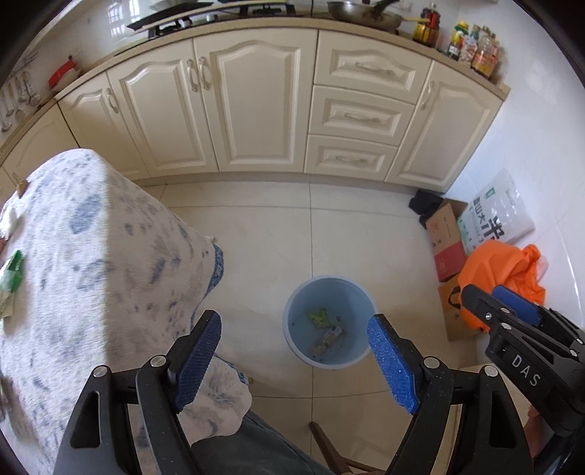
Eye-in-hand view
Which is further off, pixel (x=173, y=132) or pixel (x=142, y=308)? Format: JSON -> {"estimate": "pixel (x=173, y=132)"}
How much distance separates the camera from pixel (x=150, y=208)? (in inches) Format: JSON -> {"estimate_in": 7.5}
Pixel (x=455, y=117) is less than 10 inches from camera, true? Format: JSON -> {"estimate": false}
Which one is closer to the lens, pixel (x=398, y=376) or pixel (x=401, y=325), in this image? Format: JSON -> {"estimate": "pixel (x=398, y=376)"}
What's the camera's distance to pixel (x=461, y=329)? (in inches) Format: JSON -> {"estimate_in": 26.6}
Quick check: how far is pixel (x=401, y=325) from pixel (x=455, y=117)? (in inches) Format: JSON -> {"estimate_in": 34.4}
